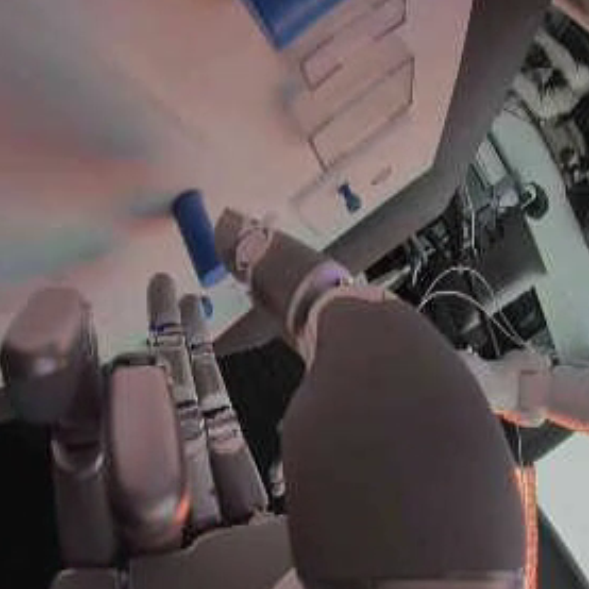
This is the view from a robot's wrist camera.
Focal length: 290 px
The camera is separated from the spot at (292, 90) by 13.5 centimetres.
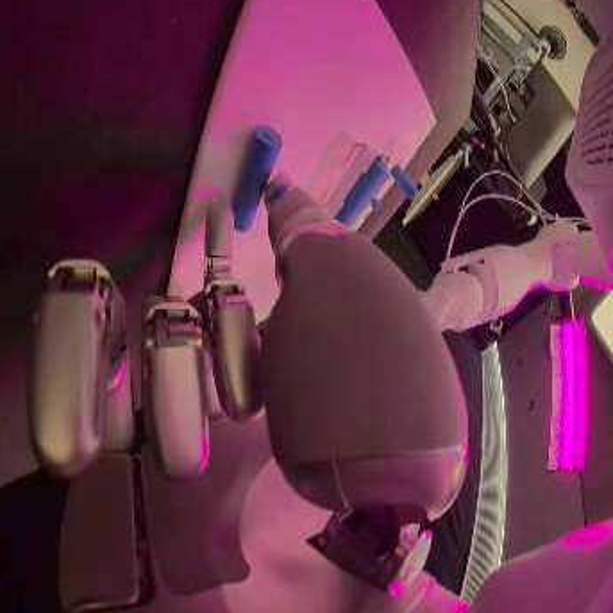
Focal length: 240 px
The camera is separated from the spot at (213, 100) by 7.4 centimetres.
